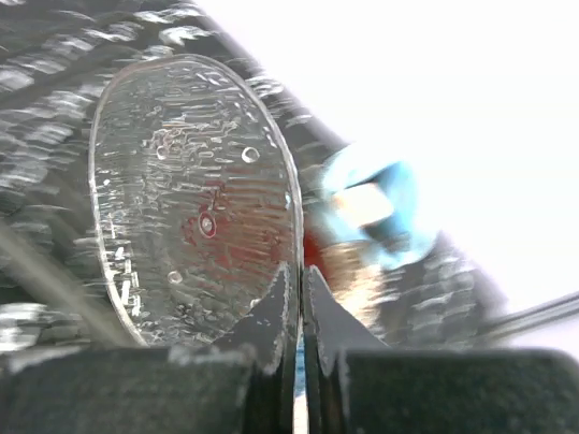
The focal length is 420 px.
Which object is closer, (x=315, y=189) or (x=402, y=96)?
(x=315, y=189)

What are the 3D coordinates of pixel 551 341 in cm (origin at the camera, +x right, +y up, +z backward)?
(44.6, -21.1, -69.3)

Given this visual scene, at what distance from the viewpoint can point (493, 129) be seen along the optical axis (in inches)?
23.41

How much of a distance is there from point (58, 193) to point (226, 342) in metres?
0.399

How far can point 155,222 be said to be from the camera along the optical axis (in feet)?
0.716

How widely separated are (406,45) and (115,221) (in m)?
0.499

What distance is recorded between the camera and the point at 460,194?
2.230 ft

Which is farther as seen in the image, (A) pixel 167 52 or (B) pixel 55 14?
(A) pixel 167 52

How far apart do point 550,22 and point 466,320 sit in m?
0.476

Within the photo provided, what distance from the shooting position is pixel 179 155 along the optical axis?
208mm

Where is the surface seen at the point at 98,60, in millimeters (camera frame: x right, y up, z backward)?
(-235, 193, -523)

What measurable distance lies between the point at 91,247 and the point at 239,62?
16.48 inches

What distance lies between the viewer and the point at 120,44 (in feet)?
1.836

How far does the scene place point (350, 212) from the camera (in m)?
0.584

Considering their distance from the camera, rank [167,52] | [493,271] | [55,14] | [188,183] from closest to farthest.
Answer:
[188,183]
[55,14]
[167,52]
[493,271]

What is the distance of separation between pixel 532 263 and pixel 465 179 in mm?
196

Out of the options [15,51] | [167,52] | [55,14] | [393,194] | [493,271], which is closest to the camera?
[15,51]

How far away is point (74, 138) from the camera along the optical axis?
45.5cm

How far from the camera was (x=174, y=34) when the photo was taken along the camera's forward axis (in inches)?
24.95

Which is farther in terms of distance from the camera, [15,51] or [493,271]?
[493,271]

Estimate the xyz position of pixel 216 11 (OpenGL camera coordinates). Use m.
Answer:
(-0.116, 0.328, -0.671)

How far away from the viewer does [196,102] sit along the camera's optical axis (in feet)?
0.650

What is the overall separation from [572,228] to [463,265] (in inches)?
7.48
